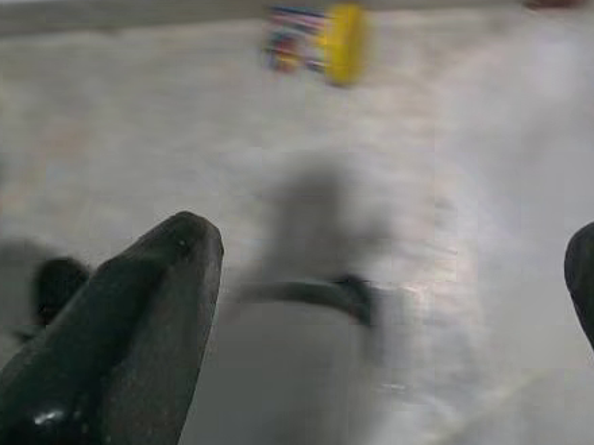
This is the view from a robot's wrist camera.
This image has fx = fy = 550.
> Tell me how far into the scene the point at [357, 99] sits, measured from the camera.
It's about 63.9 cm away.
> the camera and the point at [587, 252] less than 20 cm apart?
yes
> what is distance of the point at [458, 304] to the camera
About 60.4 cm.
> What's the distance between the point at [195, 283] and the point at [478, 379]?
Estimated: 57.5 cm.
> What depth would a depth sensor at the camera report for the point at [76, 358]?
Roughly 6.0 cm from the viewpoint.
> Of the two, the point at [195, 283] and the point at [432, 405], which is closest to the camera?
The closer one is the point at [195, 283].
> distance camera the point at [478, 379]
Its depth is about 59.4 cm.
